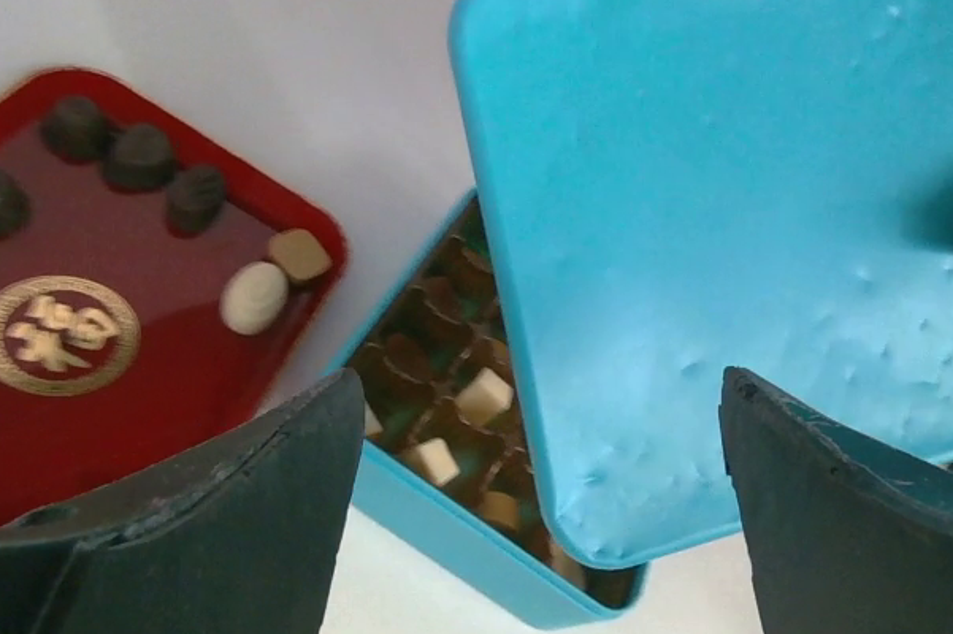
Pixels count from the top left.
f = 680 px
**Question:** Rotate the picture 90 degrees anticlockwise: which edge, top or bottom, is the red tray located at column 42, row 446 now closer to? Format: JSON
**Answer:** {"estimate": "bottom"}

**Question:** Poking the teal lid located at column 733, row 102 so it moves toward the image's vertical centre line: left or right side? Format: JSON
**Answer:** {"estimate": "right"}

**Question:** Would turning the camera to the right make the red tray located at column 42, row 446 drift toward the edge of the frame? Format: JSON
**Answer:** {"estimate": "yes"}

